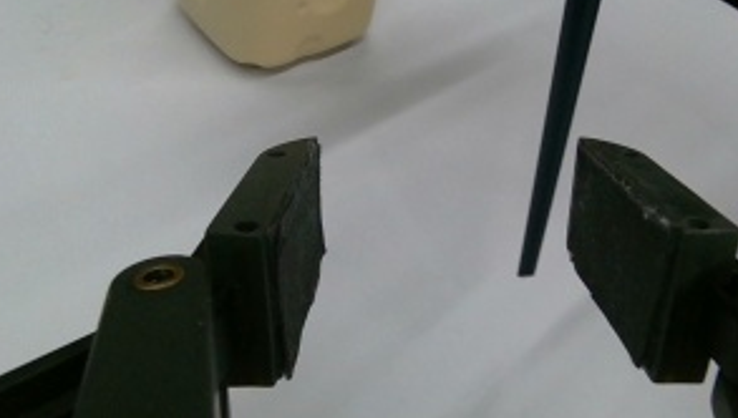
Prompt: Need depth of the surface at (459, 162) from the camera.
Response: Approx. 0.246 meters

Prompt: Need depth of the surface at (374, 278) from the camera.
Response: Approx. 0.204 meters

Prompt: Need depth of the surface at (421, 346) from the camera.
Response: Approx. 0.191 meters

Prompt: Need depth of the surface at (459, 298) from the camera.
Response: Approx. 0.205 meters

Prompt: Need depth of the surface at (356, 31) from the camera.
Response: Approx. 0.269 meters

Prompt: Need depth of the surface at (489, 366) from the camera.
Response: Approx. 0.190 meters

